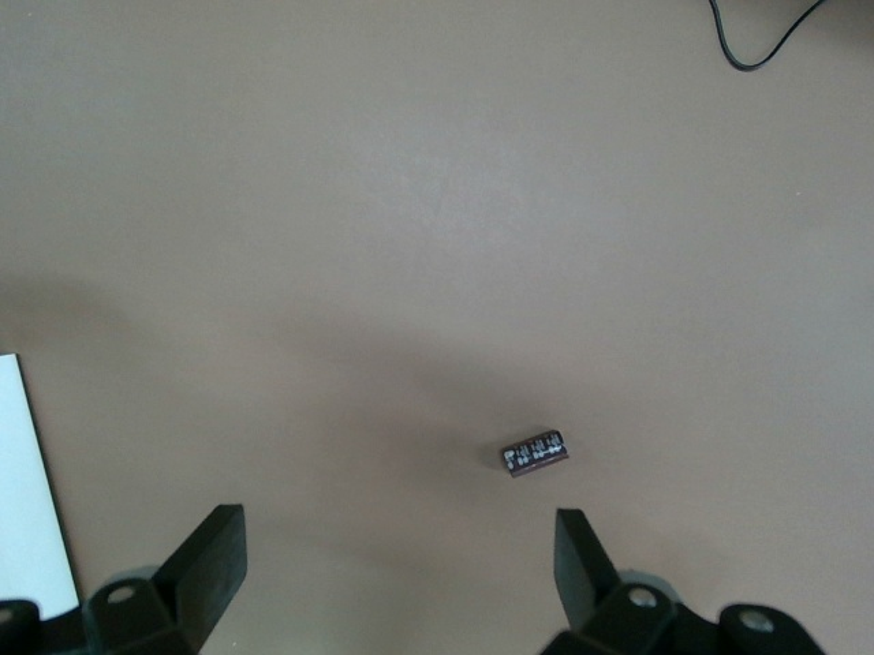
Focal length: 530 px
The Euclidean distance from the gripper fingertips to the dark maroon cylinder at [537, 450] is 0.383 meters.
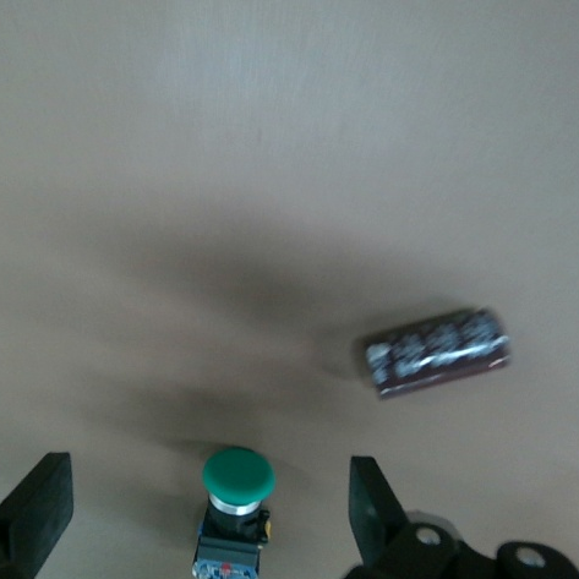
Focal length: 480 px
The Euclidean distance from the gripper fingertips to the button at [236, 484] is 0.085 meters.
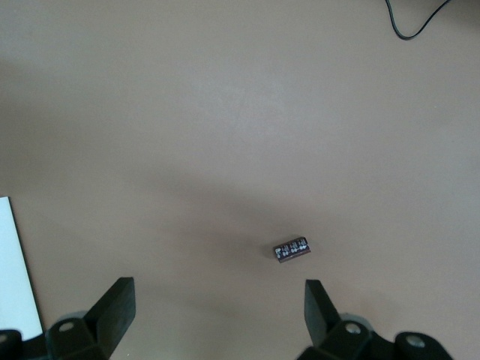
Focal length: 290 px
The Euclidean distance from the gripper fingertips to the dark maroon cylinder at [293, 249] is 0.384 meters.
